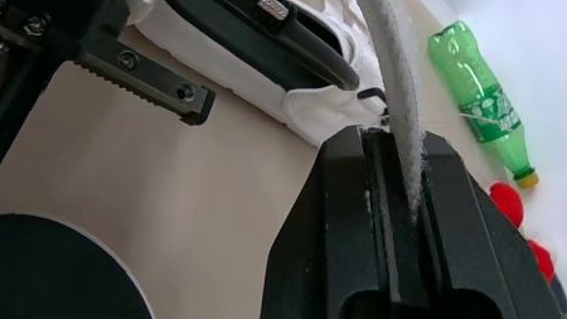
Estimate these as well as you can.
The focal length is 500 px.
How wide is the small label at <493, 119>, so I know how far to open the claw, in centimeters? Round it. The true width of the small label at <493, 119> is 6 cm.
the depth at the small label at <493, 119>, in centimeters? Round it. The camera sees the small label at <493, 119> at a depth of 63 cm.
